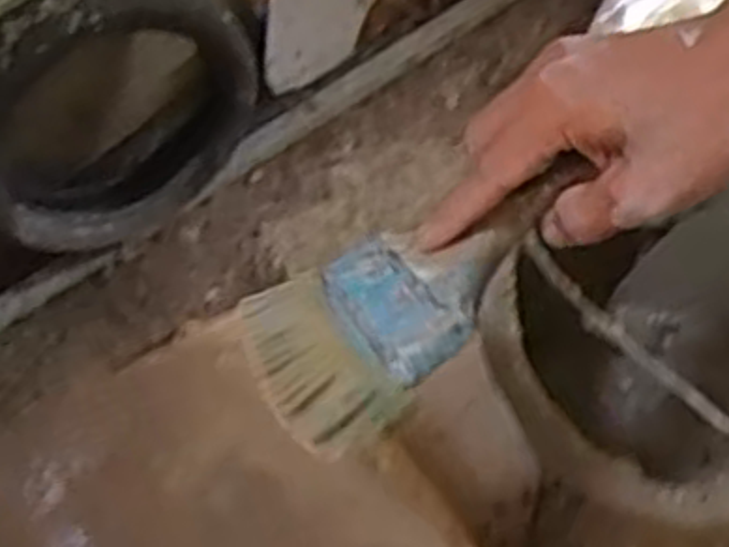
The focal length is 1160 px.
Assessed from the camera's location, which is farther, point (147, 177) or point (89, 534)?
point (147, 177)

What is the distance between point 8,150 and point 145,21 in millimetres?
307

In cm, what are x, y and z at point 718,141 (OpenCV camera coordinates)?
(13.7, -5.1, 44.6)

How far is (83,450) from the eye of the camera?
0.577 meters

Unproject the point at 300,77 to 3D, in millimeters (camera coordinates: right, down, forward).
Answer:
(-113, -349, 2067)

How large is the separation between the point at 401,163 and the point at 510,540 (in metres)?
1.306

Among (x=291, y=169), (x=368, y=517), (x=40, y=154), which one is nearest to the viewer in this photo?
(x=368, y=517)

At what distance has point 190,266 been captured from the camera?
205.0cm

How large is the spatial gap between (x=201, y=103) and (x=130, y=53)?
9.04 inches

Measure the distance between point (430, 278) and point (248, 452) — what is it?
142mm

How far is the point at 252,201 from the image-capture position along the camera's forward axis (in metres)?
2.048

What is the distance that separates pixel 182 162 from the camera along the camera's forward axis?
6.493 feet

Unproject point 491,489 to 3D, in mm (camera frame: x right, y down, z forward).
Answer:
(90, 154, 824)

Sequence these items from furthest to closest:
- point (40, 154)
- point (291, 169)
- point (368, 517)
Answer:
point (291, 169), point (40, 154), point (368, 517)

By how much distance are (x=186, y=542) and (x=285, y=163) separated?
1522mm

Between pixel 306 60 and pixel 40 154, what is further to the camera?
pixel 306 60

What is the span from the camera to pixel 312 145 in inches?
81.02

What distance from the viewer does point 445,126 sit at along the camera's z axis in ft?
6.837

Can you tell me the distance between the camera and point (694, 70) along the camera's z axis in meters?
0.442

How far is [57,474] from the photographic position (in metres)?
0.573

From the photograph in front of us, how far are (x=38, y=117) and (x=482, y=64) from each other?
797mm

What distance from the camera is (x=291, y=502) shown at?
1.846 feet

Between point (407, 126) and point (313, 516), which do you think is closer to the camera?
point (313, 516)
